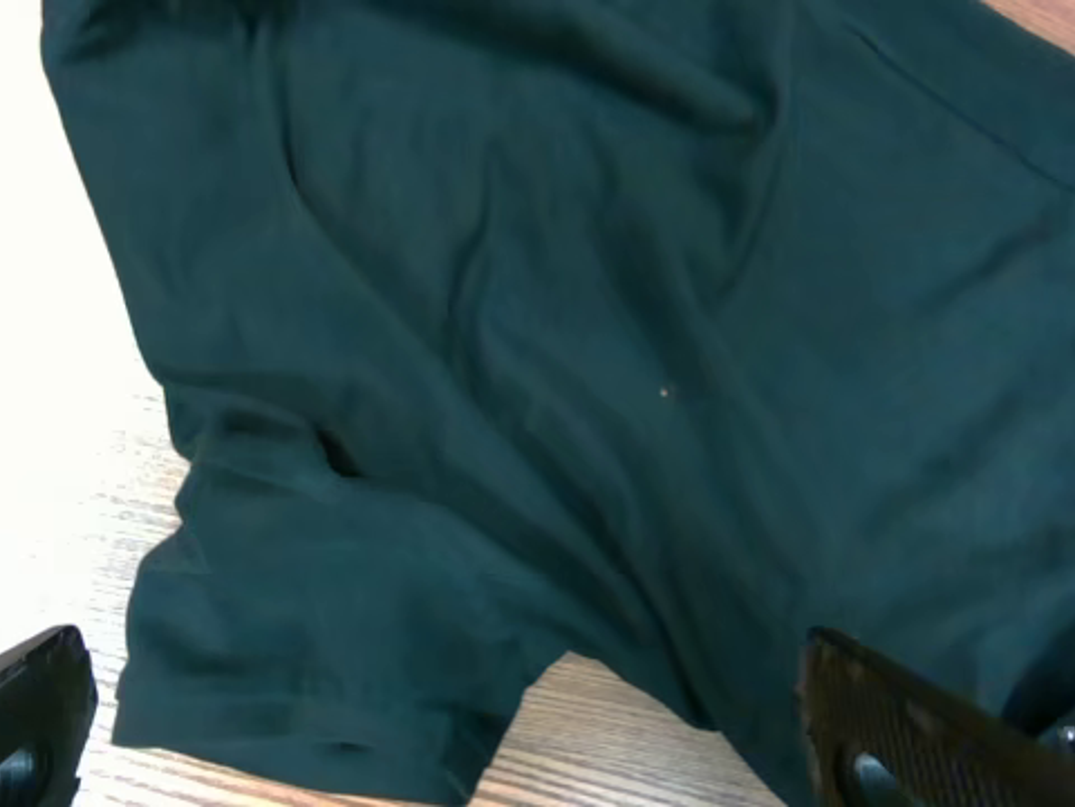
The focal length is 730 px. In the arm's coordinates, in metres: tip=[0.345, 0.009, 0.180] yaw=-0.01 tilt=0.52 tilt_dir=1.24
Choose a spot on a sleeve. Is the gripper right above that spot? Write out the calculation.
Sleeve: pixel (337, 651)
Where the gripper would land: (359, 507)
Offset right in the image ≈ -0.008 m
Offset up in the image ≈ -0.056 m
Image right, in the arm's axes = (cos(yaw), sin(yaw)) = (cos(-0.01), sin(-0.01)) = (1.000, -0.010)
Image up, in the arm's axes = (-sin(yaw), cos(yaw)) = (0.010, 1.000)
Move = offset right · image right + offset up · image up = -0.008 · (1.000, -0.010) + (-0.056) · (0.010, 1.000) = (-0.009, -0.056) m
Target = tip + move = (0.345, 0.009) + (-0.009, -0.056) = (0.336, -0.047) m
Length of the move = √((-0.009)² + (-0.056)²) = 0.057 m
Lined up (within 0.02 m)? 0.057 ≥ 0.02, so no
